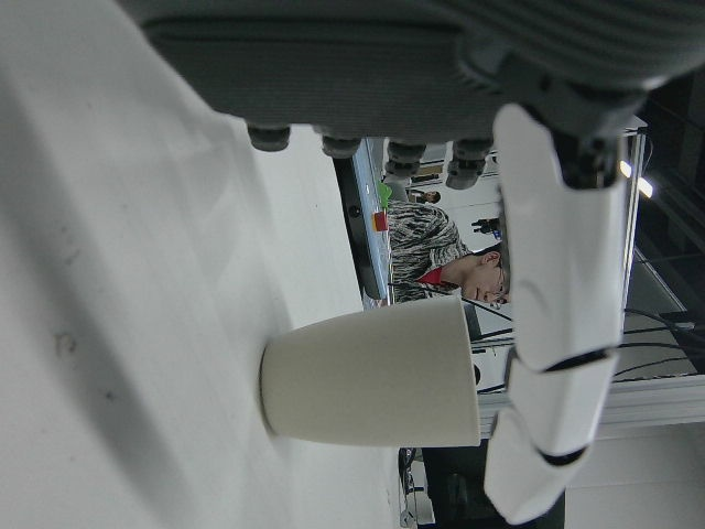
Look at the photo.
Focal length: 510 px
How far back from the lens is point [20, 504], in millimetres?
111 mm.

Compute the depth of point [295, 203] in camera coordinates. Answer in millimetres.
377 mm.

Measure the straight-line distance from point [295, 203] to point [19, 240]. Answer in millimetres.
263 mm.

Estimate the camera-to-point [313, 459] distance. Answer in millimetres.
338 mm.

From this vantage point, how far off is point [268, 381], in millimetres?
255 mm.

